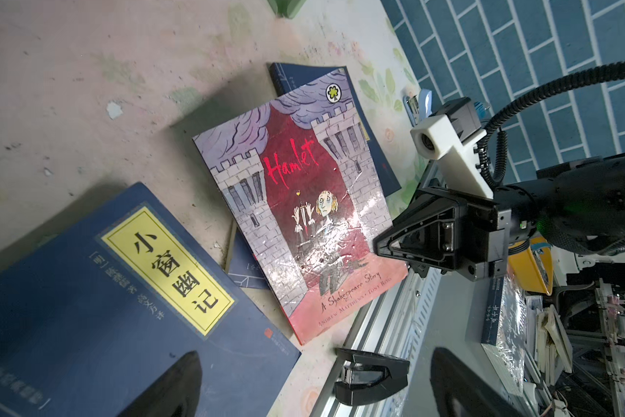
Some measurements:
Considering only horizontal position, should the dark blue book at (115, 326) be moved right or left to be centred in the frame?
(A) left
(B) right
B
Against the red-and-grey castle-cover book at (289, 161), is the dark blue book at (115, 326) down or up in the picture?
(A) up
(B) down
B
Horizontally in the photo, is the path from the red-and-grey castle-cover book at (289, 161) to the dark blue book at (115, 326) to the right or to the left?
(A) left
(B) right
A
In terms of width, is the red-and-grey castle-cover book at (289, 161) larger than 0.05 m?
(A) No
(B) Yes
B
